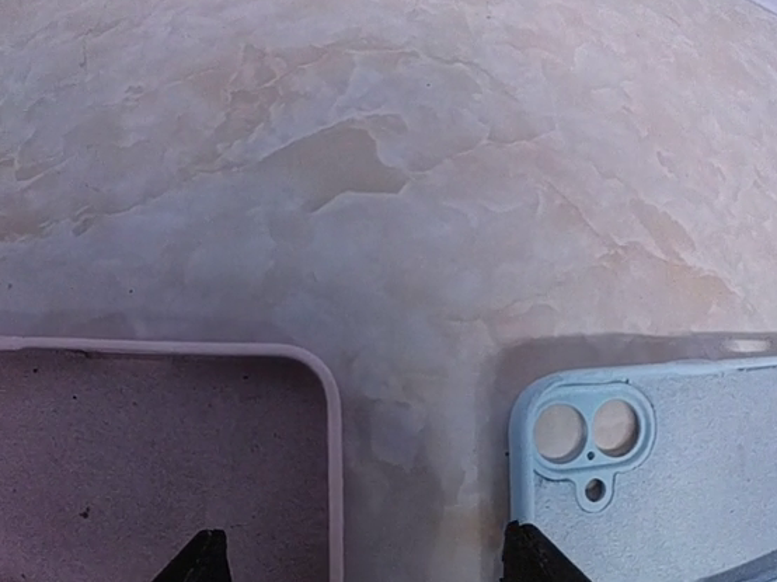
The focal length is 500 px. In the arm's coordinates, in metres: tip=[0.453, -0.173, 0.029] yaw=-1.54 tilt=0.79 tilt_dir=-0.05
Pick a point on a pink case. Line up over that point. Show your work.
Pink case: pixel (121, 490)
Where the gripper would land: (360, 541)
Offset right in the picture ~ -0.061 m
Offset up in the picture ~ 0.010 m
Picture right, in the arm's axes = (cos(yaw), sin(yaw)) = (cos(-1.54), sin(-1.54)) = (0.031, -1.000)
Picture up, in the arm's axes = (-sin(yaw), cos(yaw)) = (1.000, 0.031)
Move = offset right * picture right + offset up * picture up = -0.061 * (0.031, -1.000) + 0.010 * (1.000, 0.031) = (0.008, 0.061) m
Target = tip + move = (0.453, -0.173) + (0.008, 0.061) = (0.461, -0.112) m
Length of the move = sqrt(0.008**2 + 0.061**2) = 0.062 m
Lined up already (within 0.02 m)? 0.062 >= 0.02, so no
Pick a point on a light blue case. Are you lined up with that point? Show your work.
Light blue case: pixel (675, 476)
Where the gripper would land: (360, 541)
Offset right in the picture ~ 0.090 m
Offset up in the picture ~ 0.007 m
Picture right, in the arm's axes = (cos(yaw), sin(yaw)) = (cos(-1.54), sin(-1.54)) = (0.031, -1.000)
Picture up, in the arm's axes = (-sin(yaw), cos(yaw)) = (1.000, 0.031)
Move = offset right * picture right + offset up * picture up = 0.090 * (0.031, -1.000) + 0.007 * (1.000, 0.031) = (0.010, -0.090) m
Target = tip + move = (0.453, -0.173) + (0.010, -0.090) = (0.463, -0.263) m
Length of the move = sqrt(0.010**2 + (-0.090)**2) = 0.091 m
Lined up (within 0.02 m)? 0.091 >= 0.02, so no
